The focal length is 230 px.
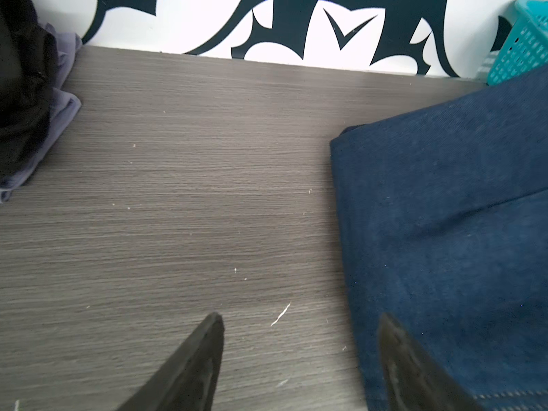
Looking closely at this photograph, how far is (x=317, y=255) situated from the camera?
232 millimetres

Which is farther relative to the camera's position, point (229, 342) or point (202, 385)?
point (229, 342)

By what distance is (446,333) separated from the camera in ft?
0.50

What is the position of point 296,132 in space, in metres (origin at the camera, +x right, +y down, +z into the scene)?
(0.032, -0.091, 0.303)

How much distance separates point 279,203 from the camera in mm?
255

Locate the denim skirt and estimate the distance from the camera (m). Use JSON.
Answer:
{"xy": [476, 231], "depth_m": 0.164}

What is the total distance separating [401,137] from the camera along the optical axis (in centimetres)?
21.8

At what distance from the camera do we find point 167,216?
0.24 metres

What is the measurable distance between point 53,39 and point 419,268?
44.5 centimetres

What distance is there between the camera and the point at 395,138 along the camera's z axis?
0.22 m

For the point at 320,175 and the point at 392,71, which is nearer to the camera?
the point at 320,175

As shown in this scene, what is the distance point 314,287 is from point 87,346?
18.4 cm

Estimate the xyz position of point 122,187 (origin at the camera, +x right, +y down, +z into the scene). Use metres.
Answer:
(-0.155, -0.018, 0.252)

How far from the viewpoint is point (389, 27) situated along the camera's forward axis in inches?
13.81

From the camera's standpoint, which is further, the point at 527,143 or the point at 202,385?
the point at 527,143

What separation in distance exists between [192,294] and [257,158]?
0.504 feet

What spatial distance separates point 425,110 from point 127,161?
317 millimetres

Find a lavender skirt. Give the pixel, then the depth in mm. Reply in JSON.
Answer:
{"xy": [63, 110], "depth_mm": 282}

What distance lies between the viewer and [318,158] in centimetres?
28.6
